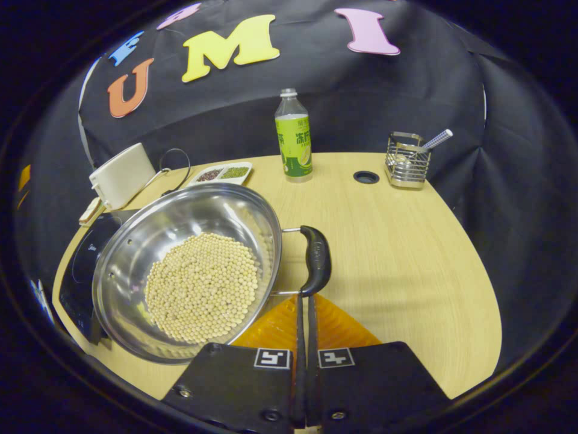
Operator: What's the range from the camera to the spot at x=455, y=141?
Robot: ~0.469 m
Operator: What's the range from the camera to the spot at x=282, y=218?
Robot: ~0.317 m
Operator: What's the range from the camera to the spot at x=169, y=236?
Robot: ~0.275 m
